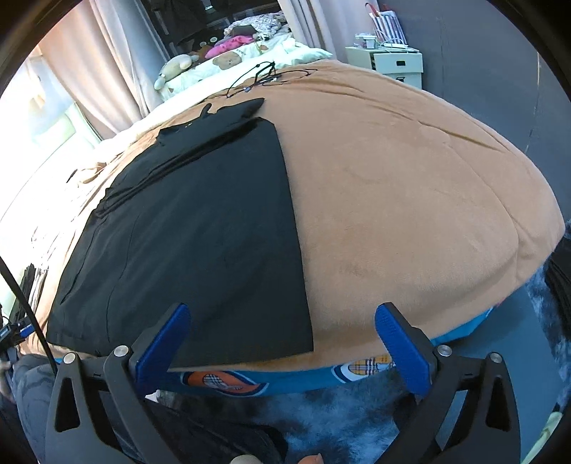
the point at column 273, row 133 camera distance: 12.3 inches
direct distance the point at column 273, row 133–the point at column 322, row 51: 38.8 inches
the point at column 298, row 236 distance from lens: 7.3 inches
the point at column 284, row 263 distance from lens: 6.9 inches
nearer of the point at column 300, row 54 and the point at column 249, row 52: the point at column 300, row 54
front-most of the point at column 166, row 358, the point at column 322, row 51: the point at column 166, row 358
